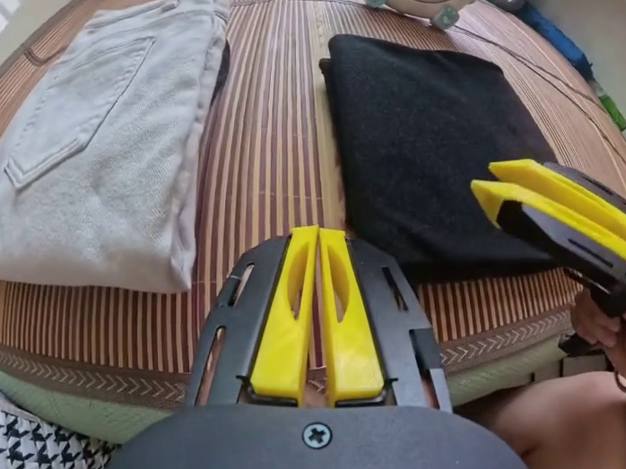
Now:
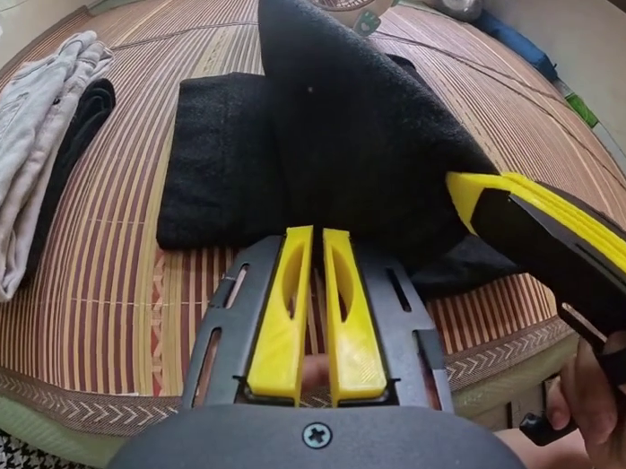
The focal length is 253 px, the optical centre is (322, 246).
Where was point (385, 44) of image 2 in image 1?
[455, 37]
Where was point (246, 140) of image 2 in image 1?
[403, 130]
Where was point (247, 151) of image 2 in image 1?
[408, 142]
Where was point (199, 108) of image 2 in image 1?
[351, 90]
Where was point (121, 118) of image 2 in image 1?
[247, 85]
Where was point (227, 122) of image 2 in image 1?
[380, 109]
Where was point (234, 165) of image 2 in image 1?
[402, 153]
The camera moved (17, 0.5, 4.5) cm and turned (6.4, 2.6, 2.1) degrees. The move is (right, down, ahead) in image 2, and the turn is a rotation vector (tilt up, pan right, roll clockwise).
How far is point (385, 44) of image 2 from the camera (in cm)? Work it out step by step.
In image 1: (455, 37)
Lens distortion: too large to triangulate
Depth: about 51.8 cm
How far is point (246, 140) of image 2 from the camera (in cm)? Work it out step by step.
In image 1: (403, 130)
Lens distortion: too large to triangulate
Depth: about 26.6 cm
